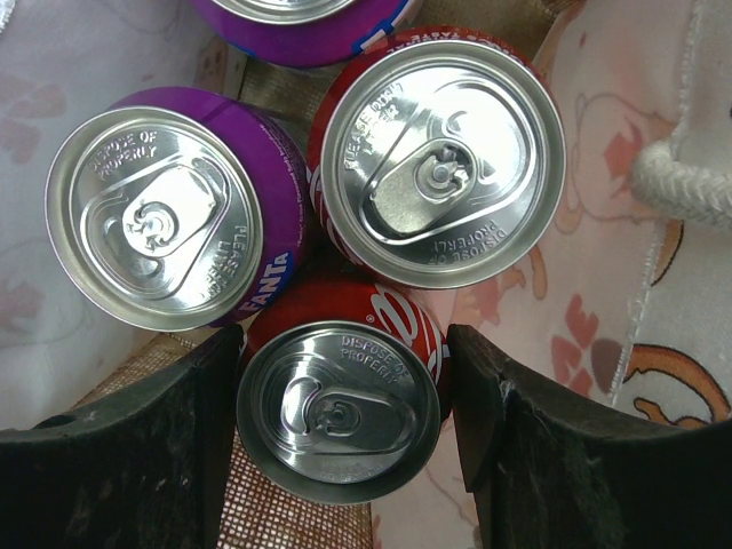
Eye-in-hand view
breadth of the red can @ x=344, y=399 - 5.5 cm.
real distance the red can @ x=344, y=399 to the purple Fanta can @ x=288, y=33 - 8.4 cm.
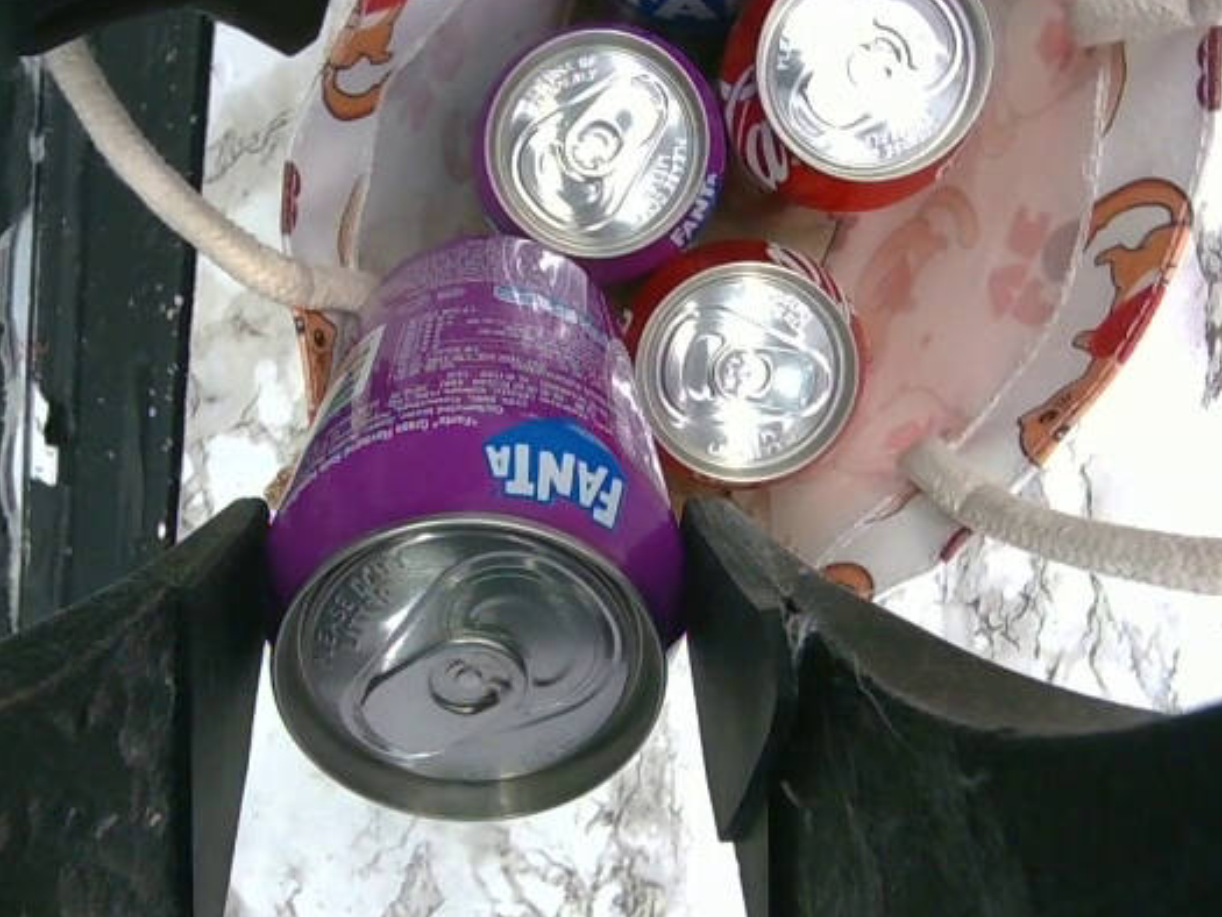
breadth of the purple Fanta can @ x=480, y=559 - 5.6 cm.
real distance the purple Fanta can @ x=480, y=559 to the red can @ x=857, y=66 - 15.8 cm.
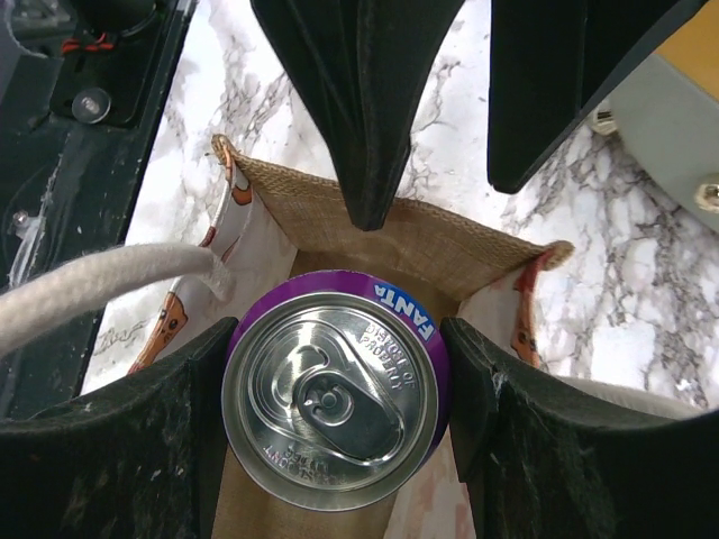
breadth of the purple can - 5.7 cm.
